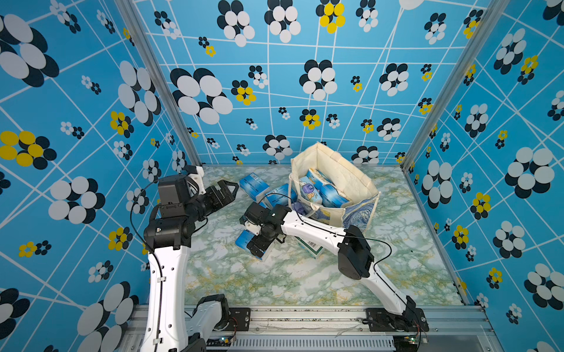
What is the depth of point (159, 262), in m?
0.409
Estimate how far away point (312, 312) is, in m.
0.779
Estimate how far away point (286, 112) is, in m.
1.030
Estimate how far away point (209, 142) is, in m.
1.157
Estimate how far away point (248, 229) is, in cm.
79.8
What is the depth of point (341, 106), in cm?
100.0
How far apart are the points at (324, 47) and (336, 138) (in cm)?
43.7
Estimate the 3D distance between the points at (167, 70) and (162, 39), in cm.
11.2
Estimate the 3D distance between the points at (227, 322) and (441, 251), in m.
0.920
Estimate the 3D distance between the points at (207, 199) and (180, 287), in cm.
22.4
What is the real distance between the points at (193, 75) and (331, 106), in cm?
60.3
